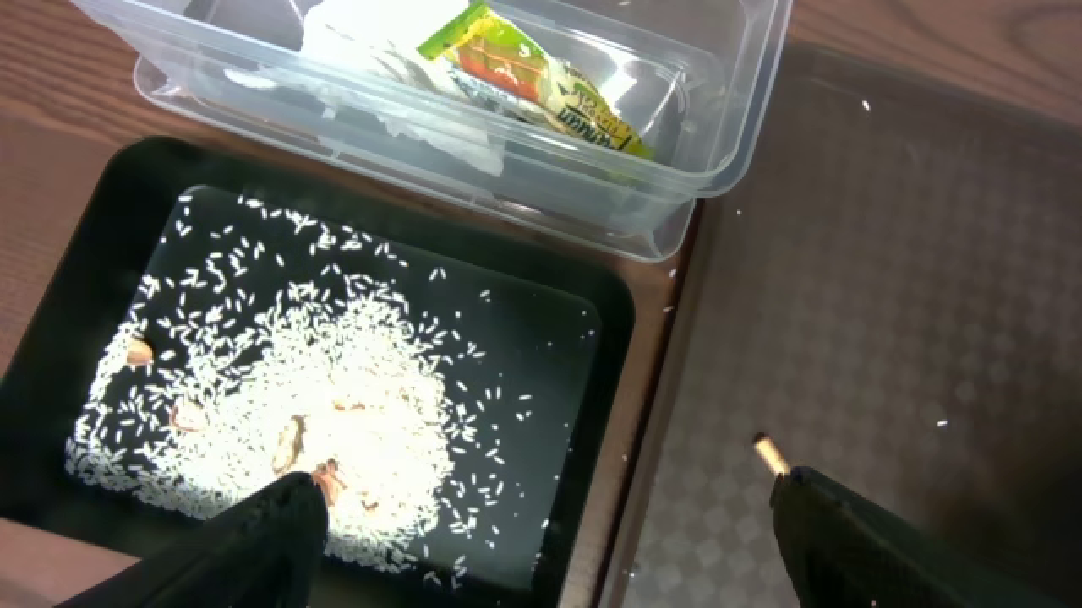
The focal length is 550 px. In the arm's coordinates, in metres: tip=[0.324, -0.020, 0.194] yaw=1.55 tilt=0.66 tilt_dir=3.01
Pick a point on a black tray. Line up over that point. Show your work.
Black tray: at (568, 296)
Going straight down, the gripper lands at: (511, 443)
Gap right in the image ≈ 0.030 m
Gap up in the image ≈ 0.081 m
Image right, in the arm's axes = (cos(yaw), sin(yaw)) = (cos(1.55), sin(1.55)) = (0.021, 1.000)
Image up, in the arm's axes = (-sin(yaw), cos(yaw)) = (-1.000, 0.021)
Move = gap right * image right + gap up * image up = 0.030 * (0.021, 1.000) + 0.081 * (-1.000, 0.021) = (-0.080, 0.032) m
Goal = tip + move = (0.324, -0.020) + (-0.080, 0.032) = (0.244, 0.012) m
Length of the move = sqrt((-0.080)^2 + 0.032^2) = 0.086 m
Lined up to begin with (within 0.02 m)? 0.086 >= 0.02, so no
